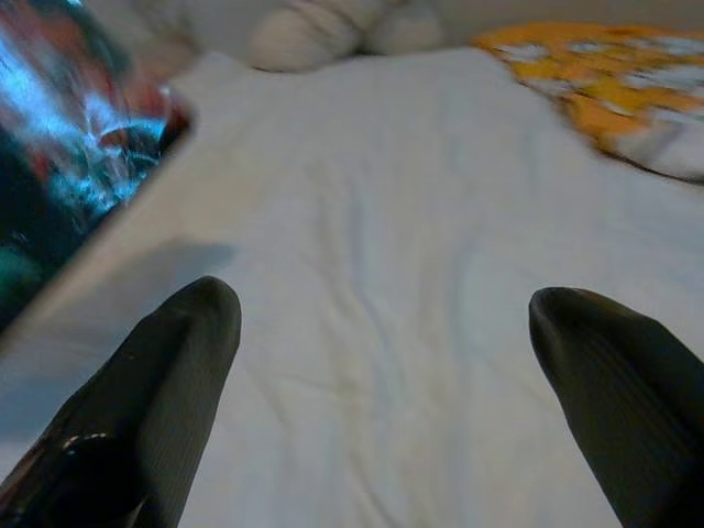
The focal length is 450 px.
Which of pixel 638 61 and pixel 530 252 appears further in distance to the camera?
pixel 638 61

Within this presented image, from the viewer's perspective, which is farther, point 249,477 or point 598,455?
point 249,477

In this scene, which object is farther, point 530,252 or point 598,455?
point 530,252

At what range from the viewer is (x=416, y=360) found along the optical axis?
11.19 inches

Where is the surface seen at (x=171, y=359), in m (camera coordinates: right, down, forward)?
(-0.027, 0.015, 0.068)

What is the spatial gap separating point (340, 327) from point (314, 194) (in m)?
0.218

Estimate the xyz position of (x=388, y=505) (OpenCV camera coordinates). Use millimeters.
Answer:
(19, 117, 217)

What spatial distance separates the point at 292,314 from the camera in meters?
0.326

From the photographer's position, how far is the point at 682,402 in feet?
0.198

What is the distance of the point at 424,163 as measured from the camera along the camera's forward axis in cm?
54.5

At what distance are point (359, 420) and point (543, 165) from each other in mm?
397

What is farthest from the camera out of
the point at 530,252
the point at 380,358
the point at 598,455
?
the point at 530,252

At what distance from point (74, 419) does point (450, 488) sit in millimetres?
204

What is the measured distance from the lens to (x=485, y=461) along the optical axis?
0.231 metres

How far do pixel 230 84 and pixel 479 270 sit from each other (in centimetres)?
74.2

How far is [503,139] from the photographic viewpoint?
0.593m

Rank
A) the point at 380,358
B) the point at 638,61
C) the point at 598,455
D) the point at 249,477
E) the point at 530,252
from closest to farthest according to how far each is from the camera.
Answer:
the point at 598,455
the point at 249,477
the point at 380,358
the point at 530,252
the point at 638,61

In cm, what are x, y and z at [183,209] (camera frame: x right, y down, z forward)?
(-17.7, -5.6, 47.5)

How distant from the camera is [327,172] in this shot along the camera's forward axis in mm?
538

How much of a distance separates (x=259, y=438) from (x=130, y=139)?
19.5 cm

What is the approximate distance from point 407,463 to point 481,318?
11.9 cm

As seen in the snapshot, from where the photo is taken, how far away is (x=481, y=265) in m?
0.363

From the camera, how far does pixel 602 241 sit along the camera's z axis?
38.2cm
